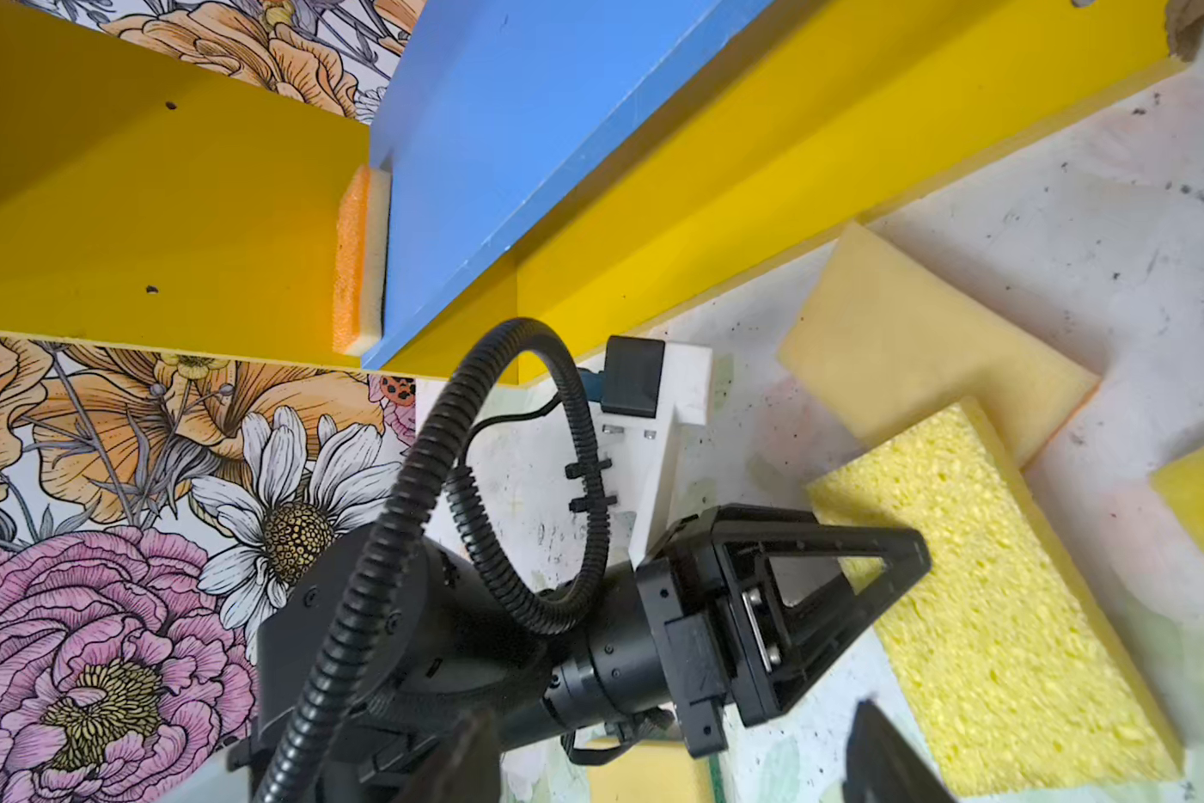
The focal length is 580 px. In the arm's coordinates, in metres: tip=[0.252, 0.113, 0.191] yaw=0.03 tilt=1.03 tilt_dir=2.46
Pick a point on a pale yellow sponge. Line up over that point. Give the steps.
Pale yellow sponge: at (1033, 706)
Spot straight below the gripper: (1027, 606)
Offset right in the image ≈ -0.003 m
Offset up in the image ≈ -0.032 m
Image right, in the arm's axes = (cos(yaw), sin(yaw)) = (cos(0.03), sin(0.03)) = (1.000, 0.030)
Image up, in the arm's axes = (-sin(yaw), cos(yaw)) = (-0.030, 1.000)
Move = offset right · image right + offset up · image up = -0.003 · (1.000, 0.030) + (-0.032) · (-0.030, 1.000) = (-0.002, -0.032) m
Goal = tip + move = (0.252, 0.113) + (-0.002, -0.032) = (0.250, 0.081) m
Length of the move = √((-0.002)² + (-0.032)²) = 0.032 m
Lined up to begin with (within 0.02 m)? 0.032 ≥ 0.02, so no
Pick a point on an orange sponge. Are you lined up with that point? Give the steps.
Orange sponge: at (363, 215)
Spot straight below the gripper: (1027, 606)
Offset right in the image ≈ -0.359 m
Offset up in the image ≈ 0.216 m
Image right, in the arm's axes = (cos(yaw), sin(yaw)) = (cos(0.03), sin(0.03)) = (1.000, 0.030)
Image up, in the arm's axes = (-sin(yaw), cos(yaw)) = (-0.030, 1.000)
Move = offset right · image right + offset up · image up = -0.359 · (1.000, 0.030) + 0.216 · (-0.030, 1.000) = (-0.365, 0.205) m
Goal = tip + move = (0.252, 0.113) + (-0.365, 0.205) = (-0.113, 0.318) m
Length of the move = √((-0.365)² + 0.205²) = 0.419 m
Lined up (within 0.02 m)? 0.419 ≥ 0.02, so no
